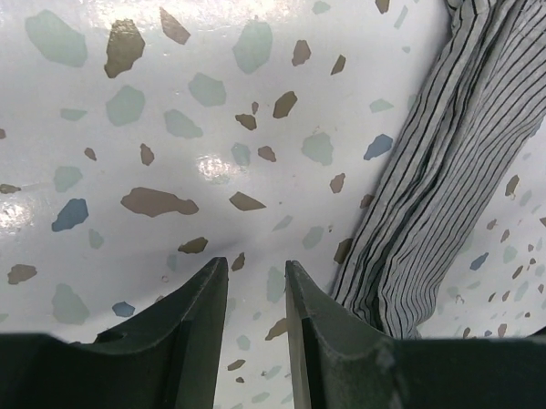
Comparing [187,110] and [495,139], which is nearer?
[187,110]

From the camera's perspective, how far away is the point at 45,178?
129 millimetres

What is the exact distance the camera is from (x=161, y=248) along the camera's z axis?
6.13 inches

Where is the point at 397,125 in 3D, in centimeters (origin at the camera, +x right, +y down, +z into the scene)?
(6.7, -4.3, 19.0)

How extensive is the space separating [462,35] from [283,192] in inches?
4.54

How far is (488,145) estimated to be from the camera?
0.214 metres

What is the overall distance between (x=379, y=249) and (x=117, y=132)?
0.478ft

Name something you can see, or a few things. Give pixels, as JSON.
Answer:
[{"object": "striped band", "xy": [452, 169]}]

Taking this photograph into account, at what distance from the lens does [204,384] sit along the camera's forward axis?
9.7cm

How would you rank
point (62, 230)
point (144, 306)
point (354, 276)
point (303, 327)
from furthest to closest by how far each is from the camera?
point (354, 276), point (144, 306), point (62, 230), point (303, 327)

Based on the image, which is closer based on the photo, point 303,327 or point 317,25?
point 303,327

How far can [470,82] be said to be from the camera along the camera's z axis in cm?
17.5

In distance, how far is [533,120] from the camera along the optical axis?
211 millimetres

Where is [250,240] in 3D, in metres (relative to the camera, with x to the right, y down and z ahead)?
(-0.011, 0.017, 0.174)

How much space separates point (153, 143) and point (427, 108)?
13.6 cm

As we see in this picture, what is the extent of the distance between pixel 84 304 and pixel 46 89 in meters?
0.087

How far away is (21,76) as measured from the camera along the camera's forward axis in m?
0.116

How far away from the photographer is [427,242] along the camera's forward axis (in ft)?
0.703
